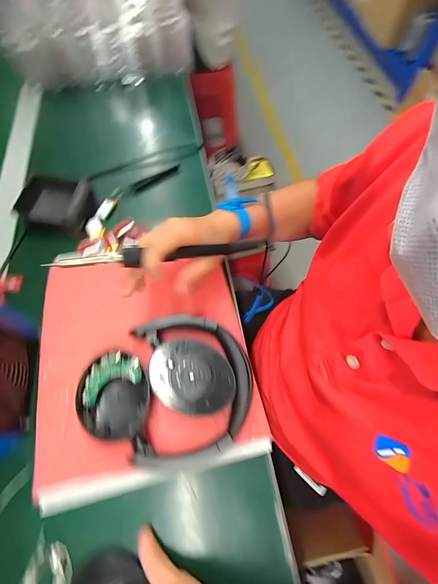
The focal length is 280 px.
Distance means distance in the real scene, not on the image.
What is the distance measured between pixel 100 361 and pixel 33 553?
0.17 m

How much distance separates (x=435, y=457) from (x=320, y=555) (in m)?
0.58

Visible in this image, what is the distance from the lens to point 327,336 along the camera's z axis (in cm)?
29.1

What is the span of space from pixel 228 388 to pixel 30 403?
218mm

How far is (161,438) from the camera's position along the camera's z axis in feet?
0.90

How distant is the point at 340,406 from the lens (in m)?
0.27

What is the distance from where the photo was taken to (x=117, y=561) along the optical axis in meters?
0.25

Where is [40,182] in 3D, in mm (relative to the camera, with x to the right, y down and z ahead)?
(-280, -172, 438)

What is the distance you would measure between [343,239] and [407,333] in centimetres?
12.6

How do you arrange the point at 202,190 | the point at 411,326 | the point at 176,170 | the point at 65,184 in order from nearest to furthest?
the point at 411,326
the point at 65,184
the point at 176,170
the point at 202,190

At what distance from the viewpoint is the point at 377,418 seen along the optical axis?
0.23 m

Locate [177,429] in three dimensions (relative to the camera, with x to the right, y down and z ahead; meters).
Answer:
(-0.042, 0.138, 0.280)

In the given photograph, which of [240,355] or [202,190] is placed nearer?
[240,355]

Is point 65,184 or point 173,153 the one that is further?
point 173,153

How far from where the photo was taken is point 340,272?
0.29m

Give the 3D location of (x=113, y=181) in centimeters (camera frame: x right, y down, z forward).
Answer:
(-18.4, -19.3, 48.9)

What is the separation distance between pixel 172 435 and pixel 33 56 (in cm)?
85.1

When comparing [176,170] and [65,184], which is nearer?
[65,184]

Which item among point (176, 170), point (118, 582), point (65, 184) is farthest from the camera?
point (176, 170)

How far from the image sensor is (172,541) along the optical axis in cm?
26.1

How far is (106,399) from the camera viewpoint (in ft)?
0.94

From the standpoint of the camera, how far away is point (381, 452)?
230mm

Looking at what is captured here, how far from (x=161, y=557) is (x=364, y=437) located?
0.20 m
